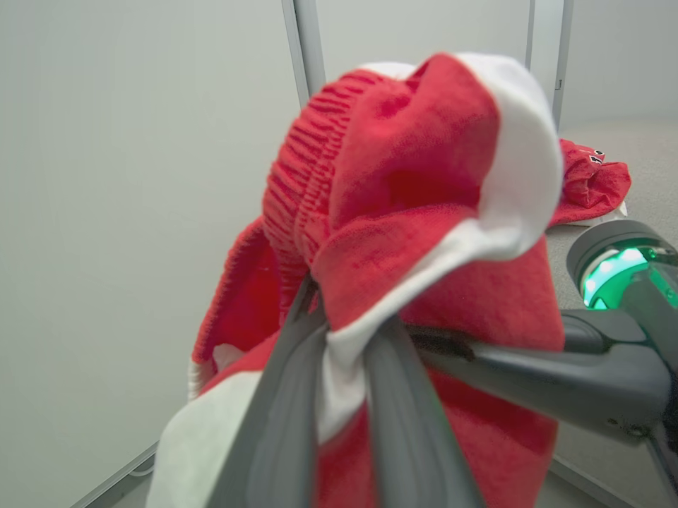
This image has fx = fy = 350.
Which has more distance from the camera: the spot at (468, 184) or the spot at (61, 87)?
the spot at (61, 87)
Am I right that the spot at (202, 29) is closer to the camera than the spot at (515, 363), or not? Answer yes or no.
no
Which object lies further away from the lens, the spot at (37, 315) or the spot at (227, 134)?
the spot at (227, 134)
